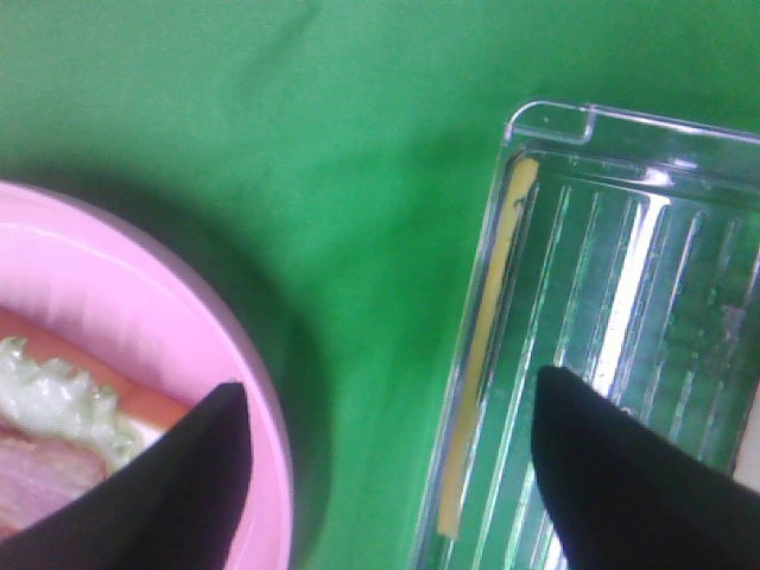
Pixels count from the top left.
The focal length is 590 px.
<question>Are my fingertips within 0.26m of the plate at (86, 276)?
(A) Yes (B) No</question>
<answer>A</answer>
